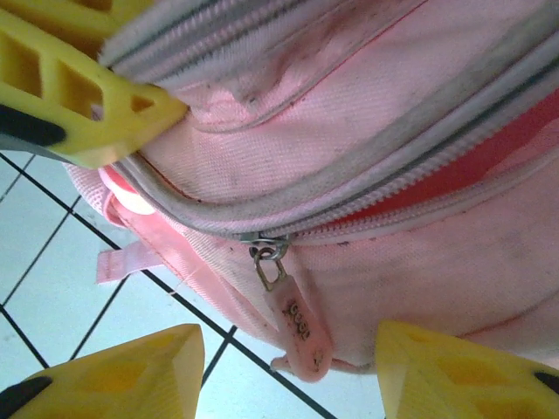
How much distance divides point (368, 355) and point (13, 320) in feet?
1.031

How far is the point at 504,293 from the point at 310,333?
4.9cm

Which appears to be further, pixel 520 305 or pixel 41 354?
pixel 41 354

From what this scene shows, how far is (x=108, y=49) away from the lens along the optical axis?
8.0cm

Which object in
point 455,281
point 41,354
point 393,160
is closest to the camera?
point 393,160

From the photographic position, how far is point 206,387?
0.691 ft

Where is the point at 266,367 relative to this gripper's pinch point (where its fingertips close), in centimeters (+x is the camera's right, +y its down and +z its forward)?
(-0.9, 5.6, 11.0)

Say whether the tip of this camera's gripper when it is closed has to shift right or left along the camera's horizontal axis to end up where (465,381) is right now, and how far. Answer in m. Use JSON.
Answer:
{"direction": "right", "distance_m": 0.036}

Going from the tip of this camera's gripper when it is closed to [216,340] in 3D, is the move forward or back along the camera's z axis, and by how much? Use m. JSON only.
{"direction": "forward", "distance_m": 0.126}

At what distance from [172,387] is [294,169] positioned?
53 millimetres

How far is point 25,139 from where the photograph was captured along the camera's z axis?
76mm

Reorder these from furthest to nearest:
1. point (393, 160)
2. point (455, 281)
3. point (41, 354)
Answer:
point (41, 354)
point (455, 281)
point (393, 160)

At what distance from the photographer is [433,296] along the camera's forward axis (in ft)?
0.288

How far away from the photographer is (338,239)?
8.5cm

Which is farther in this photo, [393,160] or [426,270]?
[426,270]

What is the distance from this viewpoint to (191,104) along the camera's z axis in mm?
85

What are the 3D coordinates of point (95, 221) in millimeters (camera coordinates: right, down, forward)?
(-157, 7, 293)

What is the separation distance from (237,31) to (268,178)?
31 millimetres

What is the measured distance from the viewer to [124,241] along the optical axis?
0.274m

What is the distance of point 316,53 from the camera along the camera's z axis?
71 mm

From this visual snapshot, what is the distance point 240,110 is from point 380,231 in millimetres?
44

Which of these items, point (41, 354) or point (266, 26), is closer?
point (266, 26)

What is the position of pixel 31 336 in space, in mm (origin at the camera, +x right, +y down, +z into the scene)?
(-197, 98, 272)

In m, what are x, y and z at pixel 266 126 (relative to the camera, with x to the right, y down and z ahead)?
(-0.003, -0.020, 0.079)

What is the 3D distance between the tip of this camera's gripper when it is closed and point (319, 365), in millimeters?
11

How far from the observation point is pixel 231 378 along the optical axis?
0.207 m

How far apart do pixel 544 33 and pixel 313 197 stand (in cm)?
4.7
